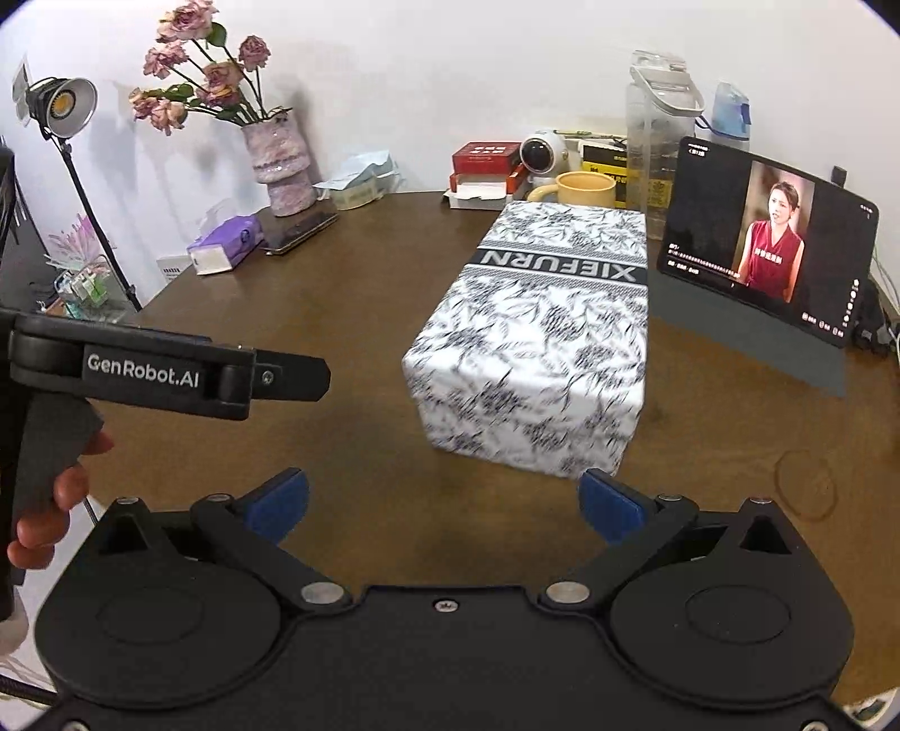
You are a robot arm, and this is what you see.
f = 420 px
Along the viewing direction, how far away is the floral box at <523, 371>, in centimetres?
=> 25.2
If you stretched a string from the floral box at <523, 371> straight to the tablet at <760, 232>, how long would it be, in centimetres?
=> 38.6
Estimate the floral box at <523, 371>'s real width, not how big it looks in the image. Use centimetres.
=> 15.3
